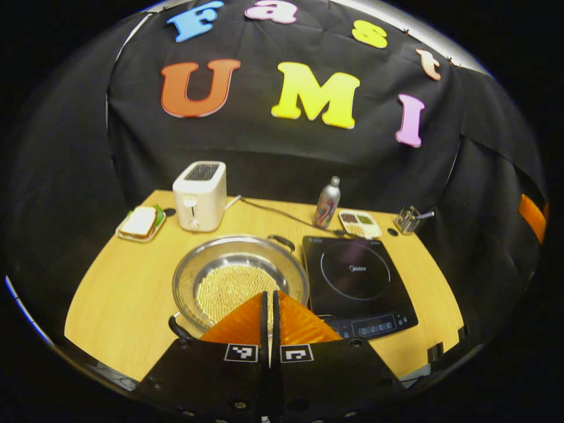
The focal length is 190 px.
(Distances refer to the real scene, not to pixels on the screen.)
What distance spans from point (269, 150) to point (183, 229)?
444 millimetres

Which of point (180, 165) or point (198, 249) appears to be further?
point (180, 165)

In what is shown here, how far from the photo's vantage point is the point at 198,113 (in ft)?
1.827

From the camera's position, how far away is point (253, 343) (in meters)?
0.072

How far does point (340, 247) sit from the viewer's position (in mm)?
481

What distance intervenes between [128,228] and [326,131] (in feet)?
2.561

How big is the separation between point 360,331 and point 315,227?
43.5cm

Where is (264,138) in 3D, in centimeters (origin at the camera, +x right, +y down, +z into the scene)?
(-6.3, -30.7, 65.0)

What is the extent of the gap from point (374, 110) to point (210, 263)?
0.862 m

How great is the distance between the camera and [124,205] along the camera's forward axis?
0.664 metres

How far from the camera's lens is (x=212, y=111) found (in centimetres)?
56.1

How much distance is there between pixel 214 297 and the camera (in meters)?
0.343

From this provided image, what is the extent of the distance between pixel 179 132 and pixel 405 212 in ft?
3.103

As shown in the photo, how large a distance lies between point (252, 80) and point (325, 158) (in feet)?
1.483

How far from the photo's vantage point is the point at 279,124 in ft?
2.043

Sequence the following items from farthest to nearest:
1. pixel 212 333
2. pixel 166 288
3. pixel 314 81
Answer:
1. pixel 314 81
2. pixel 166 288
3. pixel 212 333

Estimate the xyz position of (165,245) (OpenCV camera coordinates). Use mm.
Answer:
(-328, 108, 448)

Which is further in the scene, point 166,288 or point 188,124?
point 188,124

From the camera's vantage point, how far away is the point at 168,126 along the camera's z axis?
55.9 cm

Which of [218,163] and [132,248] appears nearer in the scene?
[132,248]

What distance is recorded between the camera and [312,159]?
0.722 meters

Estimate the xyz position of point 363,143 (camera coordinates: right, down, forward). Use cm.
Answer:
(34.9, -32.8, 70.1)

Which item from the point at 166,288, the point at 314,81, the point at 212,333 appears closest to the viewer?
the point at 212,333
